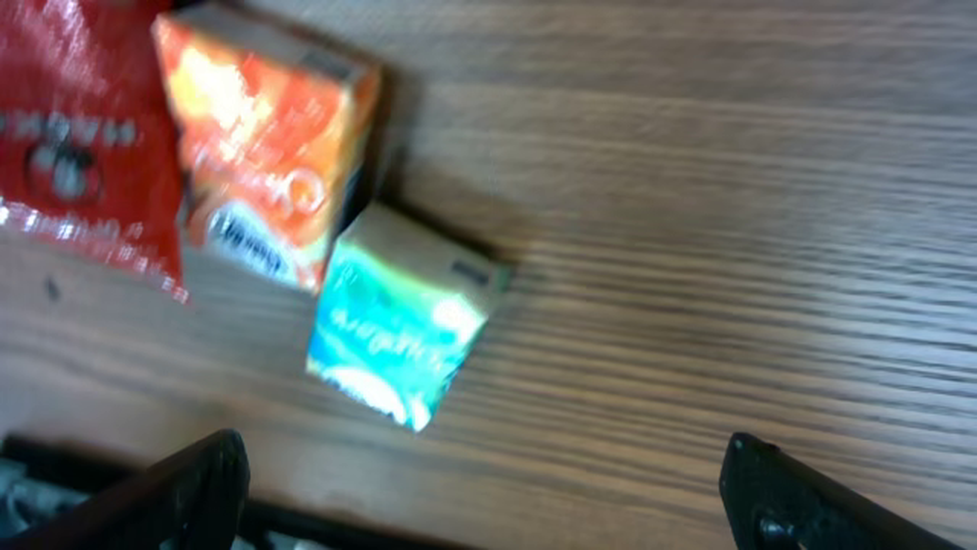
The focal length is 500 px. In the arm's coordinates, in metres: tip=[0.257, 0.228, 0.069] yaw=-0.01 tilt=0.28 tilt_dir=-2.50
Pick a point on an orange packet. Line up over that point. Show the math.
Orange packet: pixel (272, 97)
Spot straight below the gripper: (541, 242)
Gap right in the picture ≈ -0.068 m
Gap up in the picture ≈ 0.048 m
Picture right, in the arm's axes = (cos(yaw), sin(yaw)) = (cos(-0.01), sin(-0.01)) = (1.000, -0.010)
Picture up, in the arm's axes = (-sin(yaw), cos(yaw)) = (0.010, 1.000)
Move = gap right × picture right + gap up × picture up = -0.068 × (1.000, -0.010) + 0.048 × (0.010, 1.000) = (-0.068, 0.049) m
New position = tip + move = (0.257, 0.228) + (-0.068, 0.049) = (0.189, 0.277) m
Distance to move = √((-0.068)² + 0.049²) = 0.084 m
Lined up before the move (within 0.02 m)? 0.084 ≥ 0.02, so no
